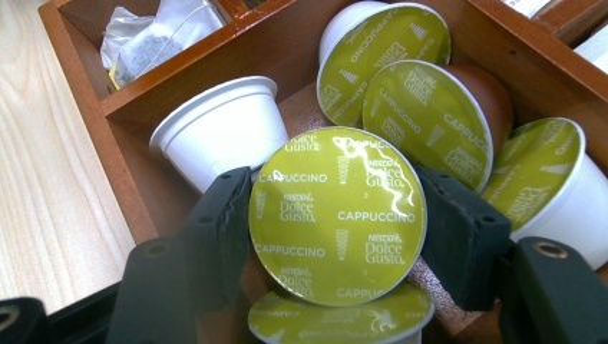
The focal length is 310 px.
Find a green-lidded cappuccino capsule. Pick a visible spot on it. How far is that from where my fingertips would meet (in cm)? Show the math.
Where the fingertips would meet: at (328, 189), depth ≈ 11.2 cm
Green-lidded cappuccino capsule: at (339, 205), depth ≈ 8.2 cm
Forward = object depth - fingertip depth = 8.2 - 11.2 = -3.0 cm
Right of the fingertips ≈ 0.1 cm
Down from the fingertips ≈ 0.2 cm
Distance = √(forward² + right² + down²) = √((-3.0)² + 0.1² + 0.2²) = 3.0 cm
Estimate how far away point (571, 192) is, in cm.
7.7
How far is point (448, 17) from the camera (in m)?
0.111
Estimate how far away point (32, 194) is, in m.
0.156
